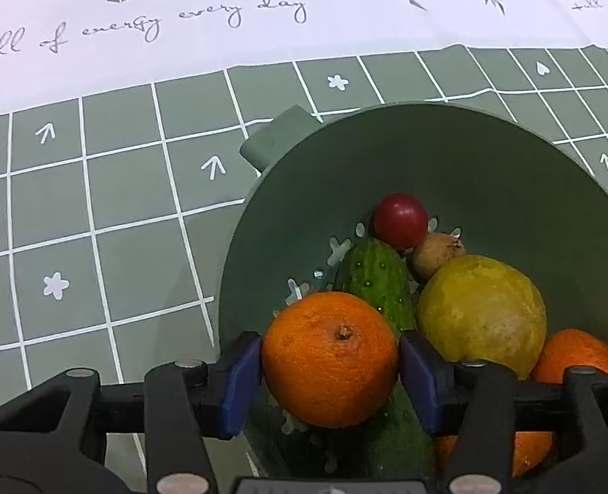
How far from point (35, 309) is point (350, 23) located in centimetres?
28.4

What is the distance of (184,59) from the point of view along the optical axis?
0.986ft

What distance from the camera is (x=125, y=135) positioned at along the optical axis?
26.9 centimetres

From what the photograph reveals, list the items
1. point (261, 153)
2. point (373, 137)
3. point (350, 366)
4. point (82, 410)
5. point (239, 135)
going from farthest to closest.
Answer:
1. point (239, 135)
2. point (373, 137)
3. point (261, 153)
4. point (350, 366)
5. point (82, 410)

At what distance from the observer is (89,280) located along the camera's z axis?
0.230 m

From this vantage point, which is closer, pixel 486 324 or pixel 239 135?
pixel 486 324

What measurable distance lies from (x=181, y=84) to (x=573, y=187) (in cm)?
23.2

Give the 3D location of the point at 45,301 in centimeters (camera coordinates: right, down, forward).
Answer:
(-12.8, 2.8, 22.2)

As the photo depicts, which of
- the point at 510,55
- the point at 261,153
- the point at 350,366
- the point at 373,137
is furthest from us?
the point at 510,55

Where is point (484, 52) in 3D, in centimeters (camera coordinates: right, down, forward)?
(14.1, -15.3, 35.2)

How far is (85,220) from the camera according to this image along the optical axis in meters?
0.243

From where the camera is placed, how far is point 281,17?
13.03 inches

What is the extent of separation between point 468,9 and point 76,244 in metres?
0.356

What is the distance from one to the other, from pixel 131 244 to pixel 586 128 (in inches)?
13.19

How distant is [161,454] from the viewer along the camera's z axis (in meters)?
0.071

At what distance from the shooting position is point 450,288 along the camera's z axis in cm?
20.4

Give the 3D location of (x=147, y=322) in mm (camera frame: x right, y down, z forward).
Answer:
(-74, 36, 227)

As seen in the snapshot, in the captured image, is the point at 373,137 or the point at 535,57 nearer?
the point at 373,137

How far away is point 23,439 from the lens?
66mm

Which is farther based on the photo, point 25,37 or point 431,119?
point 25,37

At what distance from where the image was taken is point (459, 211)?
0.831 ft

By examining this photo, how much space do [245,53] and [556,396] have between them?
287mm
